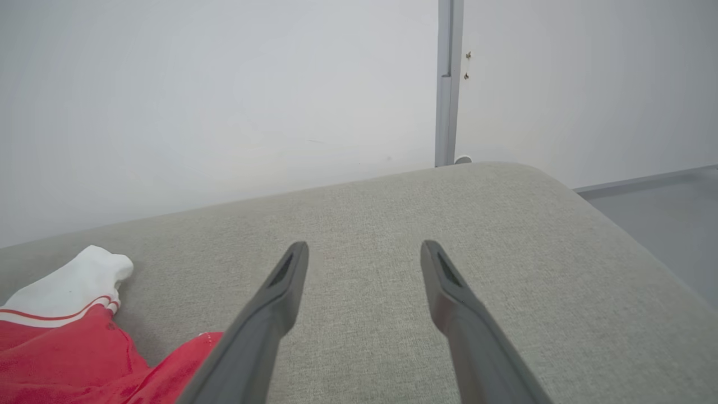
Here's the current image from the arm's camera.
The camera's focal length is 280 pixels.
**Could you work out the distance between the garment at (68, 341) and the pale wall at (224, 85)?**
17 inches

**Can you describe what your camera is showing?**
A red and white piece of cloth lies at the left on a grey fabric-covered surface, with pale walls behind it and two grey gripper fingers in front.

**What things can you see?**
I can see a red and white cloth, a grey fabric-covered surface, pale walls, a grey upright strip and two gripper fingers.

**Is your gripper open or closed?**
My gripper is open.

